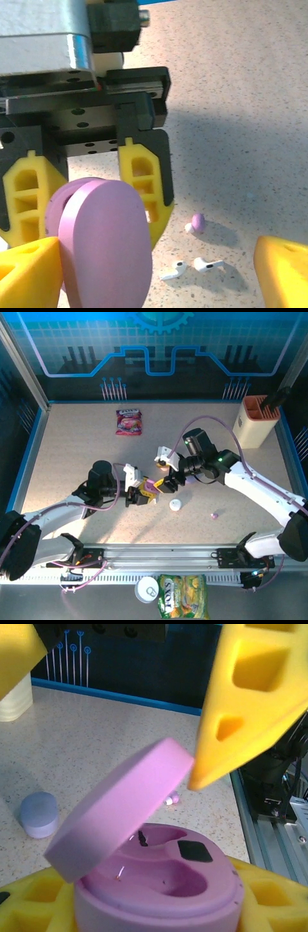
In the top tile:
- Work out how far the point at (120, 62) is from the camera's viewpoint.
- 131 millimetres
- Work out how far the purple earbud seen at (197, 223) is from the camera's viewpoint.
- 293 millimetres
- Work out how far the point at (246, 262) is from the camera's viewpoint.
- 280 millimetres
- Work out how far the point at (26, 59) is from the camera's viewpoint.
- 65 millimetres
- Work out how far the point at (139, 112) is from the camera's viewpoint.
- 127 millimetres
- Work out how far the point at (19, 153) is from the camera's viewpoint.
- 118 millimetres
